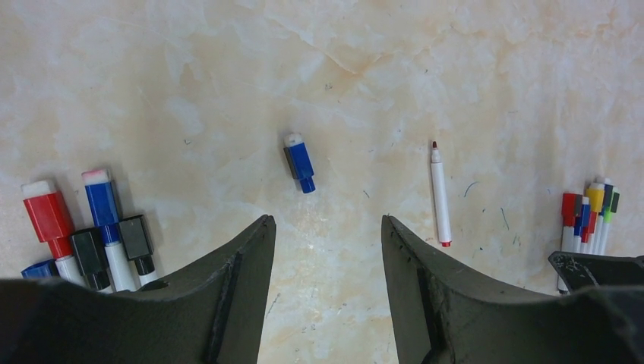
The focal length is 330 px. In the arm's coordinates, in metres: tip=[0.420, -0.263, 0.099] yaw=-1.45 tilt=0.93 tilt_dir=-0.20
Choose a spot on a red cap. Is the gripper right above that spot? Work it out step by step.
Red cap: pixel (45, 206)
Where the gripper would land: (282, 210)
Error right in the picture ≈ -0.126 m
Error up in the picture ≈ 0.007 m
Picture right, in the arm's axes = (cos(yaw), sin(yaw)) = (cos(-1.45), sin(-1.45)) = (0.121, -0.993)
Picture up, in the arm's axes = (-sin(yaw), cos(yaw)) = (0.993, 0.121)
Move = error right × picture right + error up × picture up = -0.126 × (0.121, -0.993) + 0.007 × (0.993, 0.121) = (-0.008, 0.126) m
New position = tip + move = (0.420, -0.263) + (-0.008, 0.126) = (0.412, -0.137) m
Distance to move = √((-0.008)² + 0.126²) = 0.126 m
Lined up (within 0.02 m)? 0.126 ≥ 0.02, so no
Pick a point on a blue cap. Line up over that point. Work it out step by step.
Blue cap: pixel (43, 268)
Where the gripper would land: (282, 210)
Error right in the picture ≈ -0.129 m
Error up in the picture ≈ -0.026 m
Picture right, in the arm's axes = (cos(yaw), sin(yaw)) = (cos(-1.45), sin(-1.45)) = (0.121, -0.993)
Picture up, in the arm's axes = (-sin(yaw), cos(yaw)) = (0.993, 0.121)
Move = error right × picture right + error up × picture up = -0.129 × (0.121, -0.993) + (-0.026) × (0.993, 0.121) = (-0.041, 0.125) m
New position = tip + move = (0.420, -0.263) + (-0.041, 0.125) = (0.379, -0.138) m
Distance to move = √((-0.041)² + 0.125²) = 0.132 m
Lined up before moving (within 0.02 m)? 0.132 ≥ 0.02, so no
